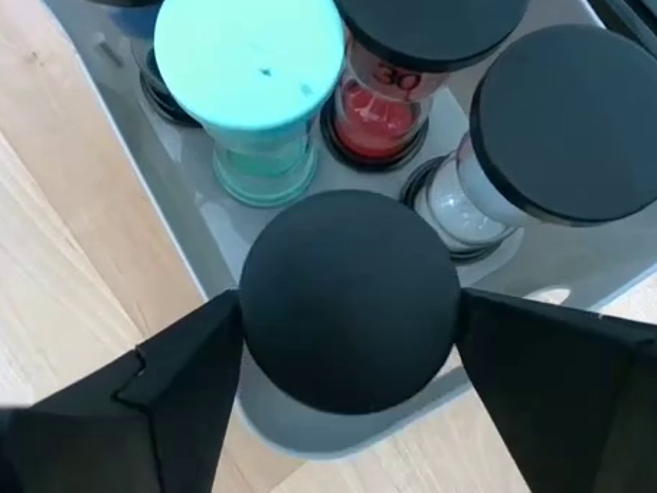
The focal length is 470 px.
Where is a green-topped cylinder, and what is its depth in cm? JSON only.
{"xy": [251, 46], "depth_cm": 10.9}
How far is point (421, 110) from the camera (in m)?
0.166
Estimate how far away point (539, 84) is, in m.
0.105
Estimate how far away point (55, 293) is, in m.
0.197
